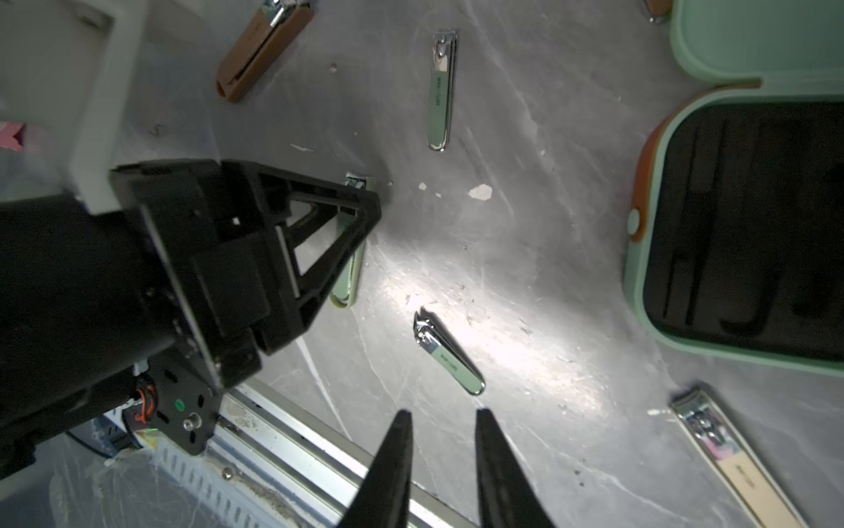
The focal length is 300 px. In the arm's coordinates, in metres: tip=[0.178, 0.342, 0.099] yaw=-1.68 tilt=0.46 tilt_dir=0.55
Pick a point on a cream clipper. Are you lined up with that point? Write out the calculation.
Cream clipper: at (740, 462)
Going straight down, the gripper lands at: (473, 333)
Gap right in the image ≈ 0.137 m
Gap up in the image ≈ -0.050 m
Image right, in the arm's axes = (cos(yaw), sin(yaw)) = (cos(-1.68), sin(-1.68)) = (-0.109, -0.994)
Image up, in the arm's axes = (-sin(yaw), cos(yaw)) = (0.994, -0.109)
Move = gap right * image right + gap up * image up = 0.137 * (-0.109, -0.994) + (-0.050) * (0.994, -0.109) = (-0.065, -0.131) m
Goal = tip + move = (0.178, 0.342) + (-0.065, -0.131) = (0.113, 0.211) m
Length of the move = sqrt((-0.065)^2 + (-0.131)^2) = 0.146 m
Lined up (within 0.02 m)? 0.146 >= 0.02, so no
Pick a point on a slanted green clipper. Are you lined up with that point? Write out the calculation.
Slanted green clipper: at (449, 354)
Going straight down, the gripper lands at: (473, 333)
Gap right in the image ≈ -0.014 m
Gap up in the image ≈ -0.015 m
Image right, in the arm's axes = (cos(yaw), sin(yaw)) = (cos(-1.68), sin(-1.68)) = (-0.109, -0.994)
Image up, in the arm's axes = (-sin(yaw), cos(yaw)) = (0.994, -0.109)
Move = gap right * image right + gap up * image up = -0.014 * (-0.109, -0.994) + (-0.015) * (0.994, -0.109) = (-0.013, 0.016) m
Goal = tip + move = (0.178, 0.342) + (-0.013, 0.016) = (0.165, 0.358) m
Length of the move = sqrt((-0.013)^2 + 0.016^2) = 0.021 m
Lined up (within 0.02 m)? 0.021 >= 0.02, so no
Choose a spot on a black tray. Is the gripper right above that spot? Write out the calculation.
Black tray: at (748, 219)
Going straight down, the gripper lands at: (473, 333)
Gap right in the image ≈ 0.123 m
Gap up in the image ≈ 0.064 m
Image right, in the arm's axes = (cos(yaw), sin(yaw)) = (cos(-1.68), sin(-1.68)) = (-0.109, -0.994)
Image up, in the arm's axes = (-sin(yaw), cos(yaw)) = (0.994, -0.109)
Move = gap right * image right + gap up * image up = 0.123 * (-0.109, -0.994) + 0.064 * (0.994, -0.109) = (0.050, -0.129) m
Goal = tip + move = (0.178, 0.342) + (0.050, -0.129) = (0.228, 0.213) m
Length of the move = sqrt(0.050^2 + (-0.129)^2) = 0.138 m
Lined up (within 0.02 m)? 0.138 >= 0.02, so no
